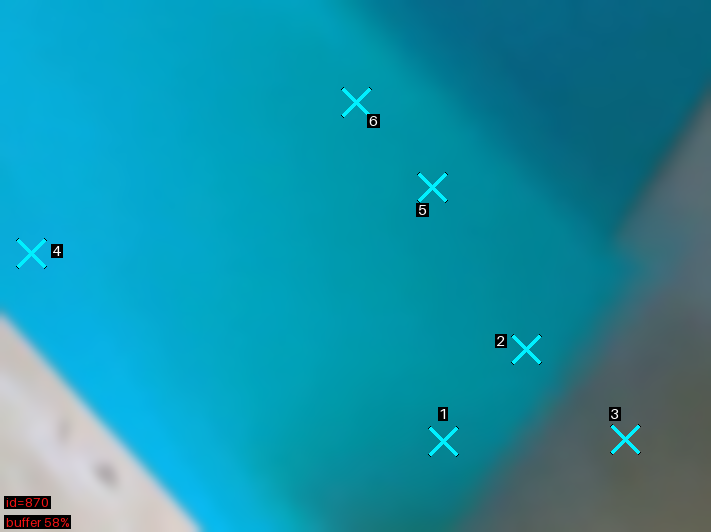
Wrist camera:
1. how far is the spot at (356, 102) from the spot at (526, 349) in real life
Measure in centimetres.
2.8
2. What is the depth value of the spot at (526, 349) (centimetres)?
8.6
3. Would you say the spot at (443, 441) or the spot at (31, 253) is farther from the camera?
spot at (31, 253)
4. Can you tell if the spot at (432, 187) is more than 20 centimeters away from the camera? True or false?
False.
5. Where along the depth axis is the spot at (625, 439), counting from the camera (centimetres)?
8.4
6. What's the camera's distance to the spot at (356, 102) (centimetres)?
8.9
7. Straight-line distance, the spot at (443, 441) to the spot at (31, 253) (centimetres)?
7.0
